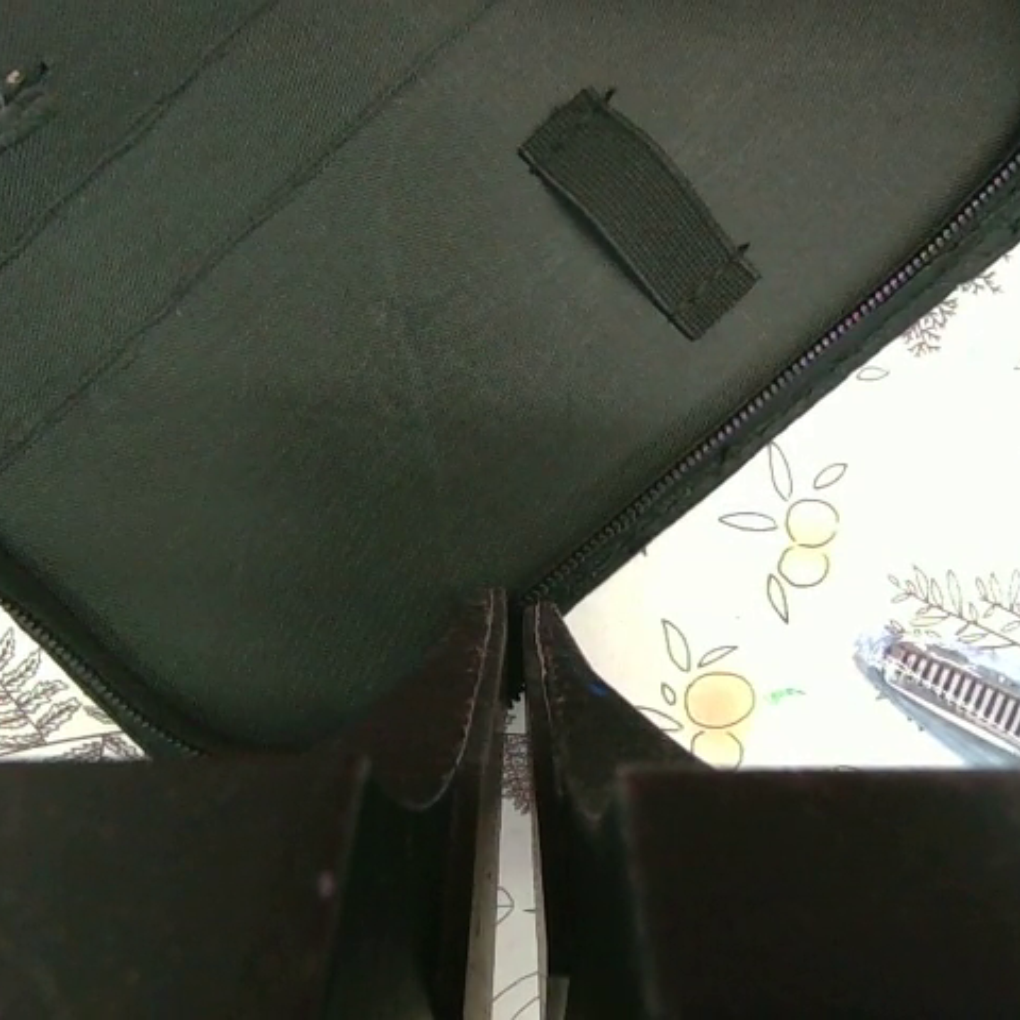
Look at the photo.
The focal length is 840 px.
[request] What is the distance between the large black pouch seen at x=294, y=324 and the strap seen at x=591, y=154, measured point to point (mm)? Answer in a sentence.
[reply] Taking depth into account, the large black pouch seen at x=294, y=324 and the strap seen at x=591, y=154 are 59 millimeters apart.
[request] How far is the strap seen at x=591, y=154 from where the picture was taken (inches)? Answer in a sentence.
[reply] Looking through the camera, the strap seen at x=591, y=154 is about 5.6 inches away.
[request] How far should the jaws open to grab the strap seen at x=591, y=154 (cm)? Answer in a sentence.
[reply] The breadth of the strap seen at x=591, y=154 is about 1.7 centimeters.
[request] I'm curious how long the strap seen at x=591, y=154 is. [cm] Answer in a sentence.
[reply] The real-world length of the strap seen at x=591, y=154 comes to approximately 4.5 centimeters.
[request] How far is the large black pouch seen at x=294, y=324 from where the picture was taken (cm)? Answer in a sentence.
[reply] In this image, the depth of the large black pouch seen at x=294, y=324 is roughly 14.7 centimeters.
